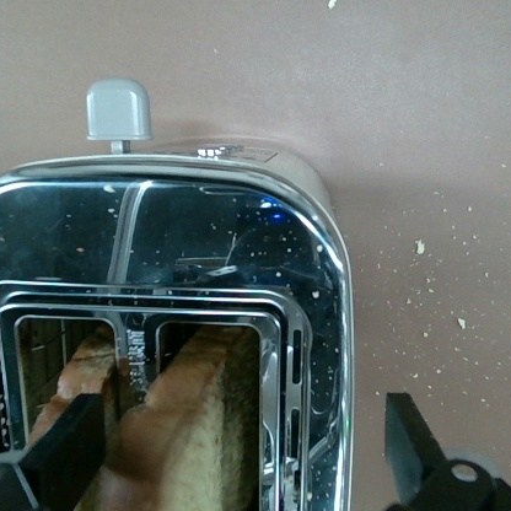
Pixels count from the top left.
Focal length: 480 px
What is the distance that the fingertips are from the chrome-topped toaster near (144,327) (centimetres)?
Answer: 4.4 centimeters
